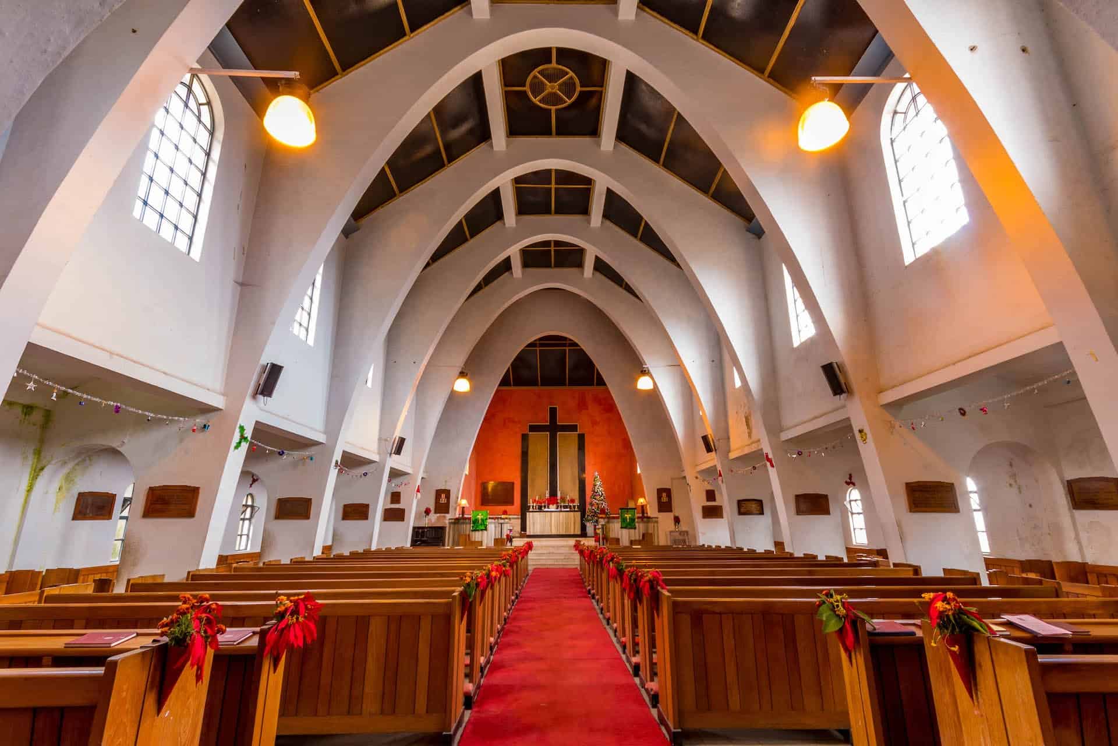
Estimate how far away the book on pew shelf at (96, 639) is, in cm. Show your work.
Opposite edges: (67, 641), (132, 638)
Real size ≈ 28.1 cm
Size in the image = √((132 − 67)² + (641 − 638)²) = 65 px
Focal length ≈ 530 px
Depth = focal length × real size ÷ size in the image = 530 × 28.1 ÷ 65 = 229.1 cm
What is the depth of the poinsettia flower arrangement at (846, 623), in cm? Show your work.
Opposite edges: (817, 602), (858, 639)
Real size ≈ 24.9 cm
Size in the image = √((858 − 817)² + (639 − 602)²) = 55 px
Depth = focal length × real size ÷ size in the image = 530 × 24.9 ÷ 55 = 239.9 cm
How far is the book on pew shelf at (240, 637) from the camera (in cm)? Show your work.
Opposite edges: (218, 636), (254, 634)
Real size ≈ 17.3 cm
Size in the image = √((254 − 218)² + (636 − 634)²) = 36 px
Depth = focal length × real size ÷ size in the image = 530 × 17.3 ÷ 36 = 254.7 cm
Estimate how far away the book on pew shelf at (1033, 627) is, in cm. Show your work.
Opposite edges: (1005, 614), (1065, 637)
Real size ≈ 28.3 cm
Size in the image = √((1065 − 1005)² + (637 − 614)²) = 64 px
Depth = focal length × real size ÷ size in the image = 530 × 28.3 ÷ 64 = 234.4 cm
